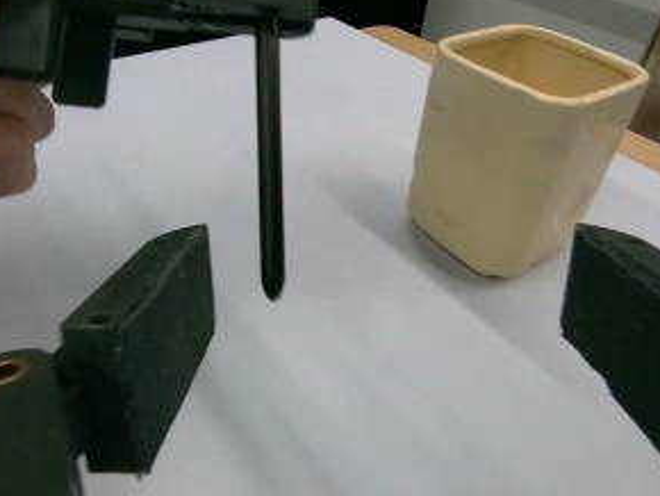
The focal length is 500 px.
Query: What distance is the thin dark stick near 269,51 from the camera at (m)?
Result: Roughly 0.149 m.
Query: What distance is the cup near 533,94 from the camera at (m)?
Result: Roughly 0.204 m.
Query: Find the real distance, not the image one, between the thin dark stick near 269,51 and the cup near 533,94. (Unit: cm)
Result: About 11.5 cm.
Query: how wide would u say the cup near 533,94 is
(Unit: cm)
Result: Looks like 9.7 cm.
